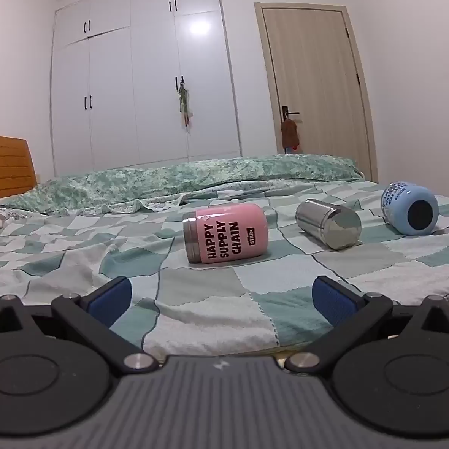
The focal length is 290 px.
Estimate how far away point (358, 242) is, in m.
0.395
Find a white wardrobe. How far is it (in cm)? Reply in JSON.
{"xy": [125, 49], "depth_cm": 217.6}
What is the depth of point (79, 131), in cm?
227.8
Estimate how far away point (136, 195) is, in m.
1.188
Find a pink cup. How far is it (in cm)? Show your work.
Location: (220, 233)
Edge pixels: (184, 238), (267, 227)
Size in pixels = √((267 − 184)² + (238 − 227)²) = 84 px
True size ≈ 11.6 cm
Distance = focal length × true size ÷ size in pixels = 290 × 11.6 ÷ 84 = 40.0 cm
